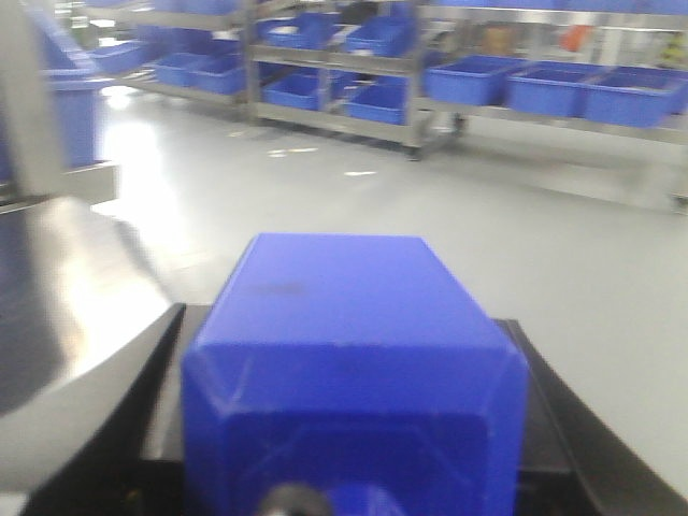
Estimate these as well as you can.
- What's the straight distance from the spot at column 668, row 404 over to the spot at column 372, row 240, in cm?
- 169.8 cm
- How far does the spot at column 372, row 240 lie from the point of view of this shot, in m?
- 0.122 m
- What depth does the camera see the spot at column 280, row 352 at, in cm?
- 7.4 cm
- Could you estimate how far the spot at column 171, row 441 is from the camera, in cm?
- 8.5 cm
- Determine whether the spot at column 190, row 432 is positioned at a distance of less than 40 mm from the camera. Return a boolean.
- false
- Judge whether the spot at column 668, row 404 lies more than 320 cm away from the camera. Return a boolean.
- false
